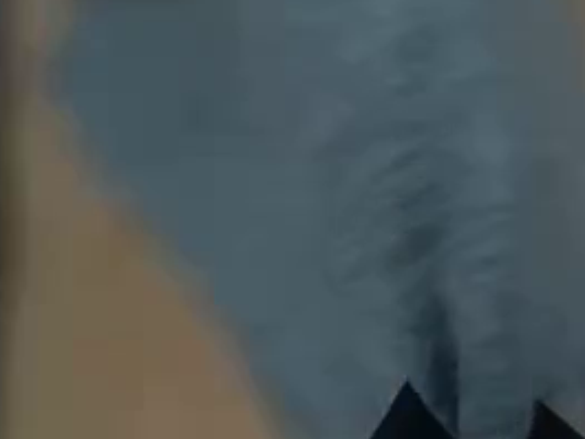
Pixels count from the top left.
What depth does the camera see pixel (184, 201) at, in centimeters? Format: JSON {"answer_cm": 32.4}
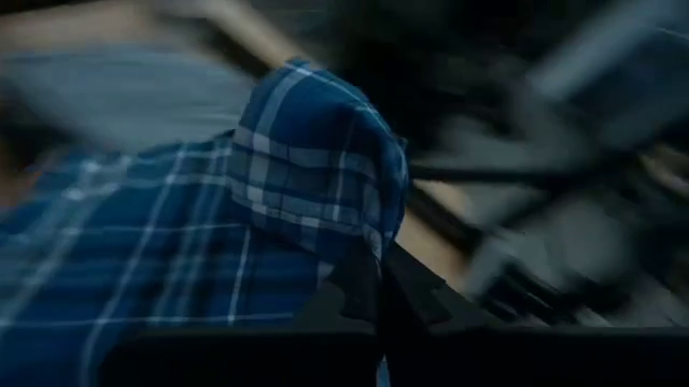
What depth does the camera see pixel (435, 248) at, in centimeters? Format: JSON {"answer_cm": 62.0}
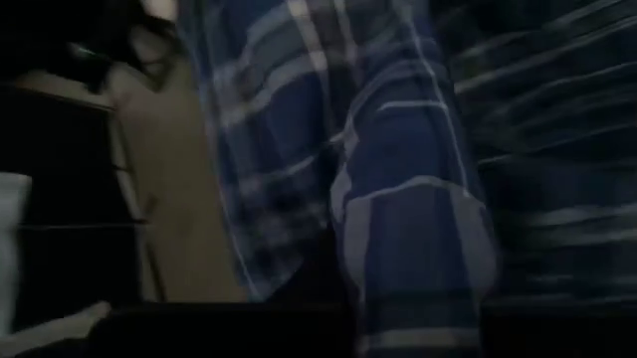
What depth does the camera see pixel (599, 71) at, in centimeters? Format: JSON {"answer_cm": 17.0}
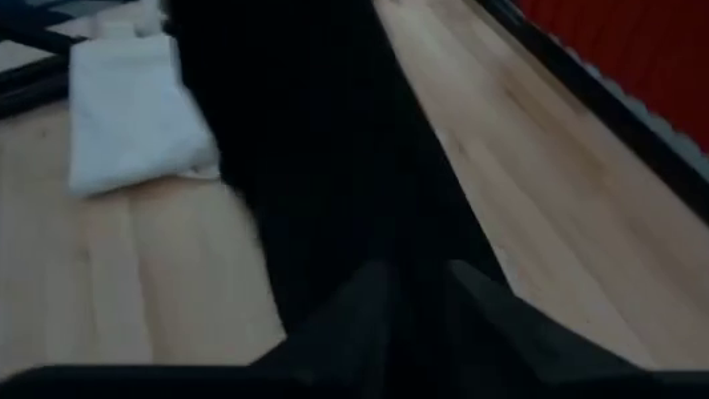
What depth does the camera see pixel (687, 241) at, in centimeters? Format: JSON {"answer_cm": 39.7}
